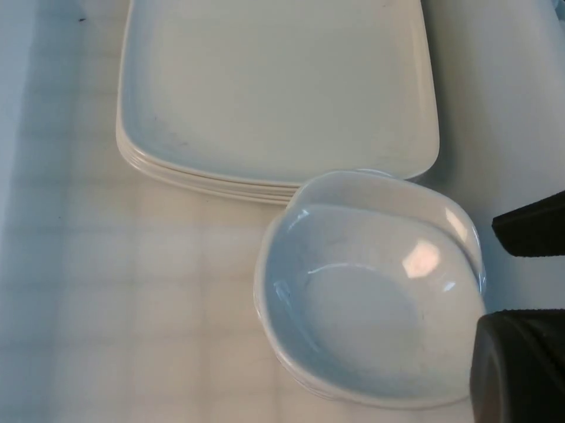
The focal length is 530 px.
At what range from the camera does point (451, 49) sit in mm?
440

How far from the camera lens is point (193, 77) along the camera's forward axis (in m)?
0.397

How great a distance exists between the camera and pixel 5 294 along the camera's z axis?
35.9 centimetres

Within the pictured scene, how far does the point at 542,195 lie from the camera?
12.92 inches

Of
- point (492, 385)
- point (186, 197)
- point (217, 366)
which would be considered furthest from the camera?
point (186, 197)

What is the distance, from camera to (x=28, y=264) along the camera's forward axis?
1.214ft

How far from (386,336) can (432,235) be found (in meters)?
0.071

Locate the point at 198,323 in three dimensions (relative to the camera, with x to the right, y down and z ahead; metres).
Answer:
(-0.057, 0.077, 0.367)

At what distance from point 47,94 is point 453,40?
329mm

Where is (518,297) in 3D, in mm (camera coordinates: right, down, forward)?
(158, 58, 348)

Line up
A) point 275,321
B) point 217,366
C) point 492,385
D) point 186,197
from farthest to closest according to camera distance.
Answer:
point 186,197
point 217,366
point 275,321
point 492,385

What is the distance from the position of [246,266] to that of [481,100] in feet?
0.710

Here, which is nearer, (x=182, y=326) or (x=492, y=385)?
(x=492, y=385)

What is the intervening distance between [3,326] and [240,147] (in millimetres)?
191

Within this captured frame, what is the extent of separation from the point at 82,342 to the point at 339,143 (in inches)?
8.76

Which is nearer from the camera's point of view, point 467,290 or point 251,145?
point 467,290

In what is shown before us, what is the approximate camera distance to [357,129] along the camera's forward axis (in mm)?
401

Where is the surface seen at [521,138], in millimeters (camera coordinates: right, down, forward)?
(161, -49, 350)

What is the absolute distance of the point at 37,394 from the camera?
0.335 m

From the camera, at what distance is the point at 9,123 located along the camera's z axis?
412mm

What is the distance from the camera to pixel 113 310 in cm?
36.4

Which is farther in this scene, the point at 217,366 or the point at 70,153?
the point at 70,153

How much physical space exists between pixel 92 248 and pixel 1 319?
0.070 meters
